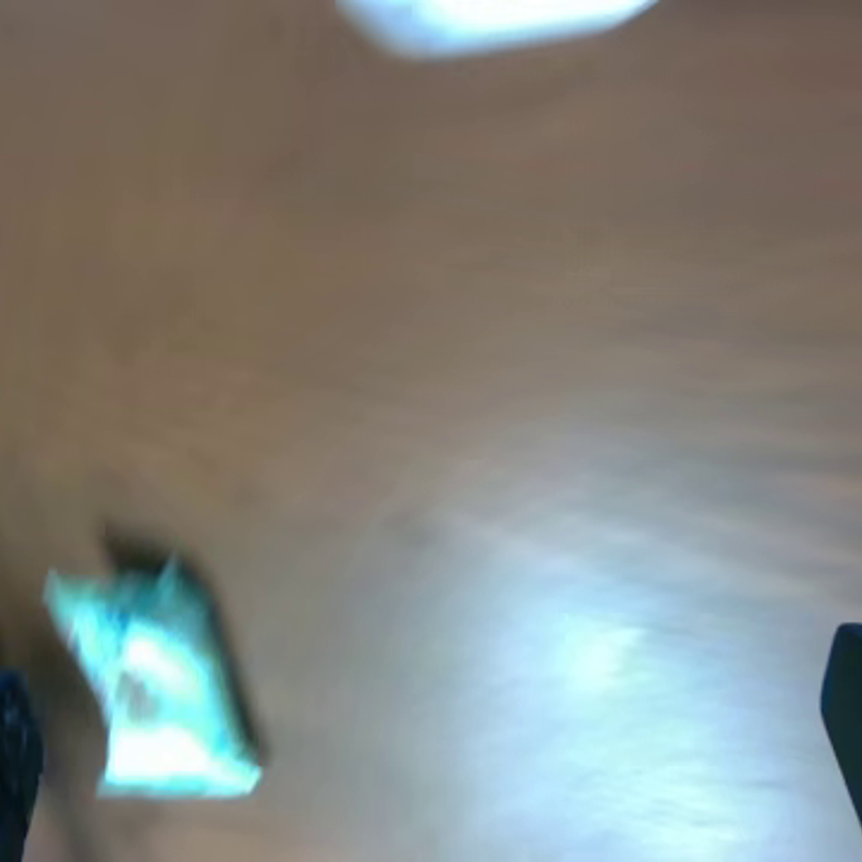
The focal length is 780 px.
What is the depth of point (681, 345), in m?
0.270
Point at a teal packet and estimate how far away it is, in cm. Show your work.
Pixel: (137, 618)
Opposite edges: (123, 573), (184, 795)
Size in the image = √((184 − 123)² + (795 − 573)²) = 230 px
Physical size ≈ 11.7 cm
Depth = focal length × physical size ÷ size in the image = 780 × 11.7 ÷ 230 = 39.7 cm
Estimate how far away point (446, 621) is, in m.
0.333
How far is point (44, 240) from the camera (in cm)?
39.3
